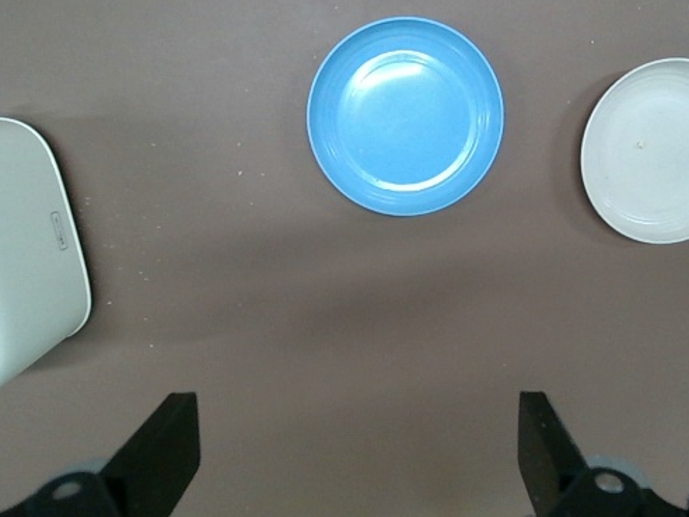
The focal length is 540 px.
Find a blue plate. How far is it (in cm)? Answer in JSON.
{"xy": [405, 108], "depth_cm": 55.9}
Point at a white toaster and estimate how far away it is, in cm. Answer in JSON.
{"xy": [16, 279], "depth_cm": 44.1}
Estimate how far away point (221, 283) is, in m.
0.581
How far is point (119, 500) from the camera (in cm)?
11.0
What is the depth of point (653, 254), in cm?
61.5
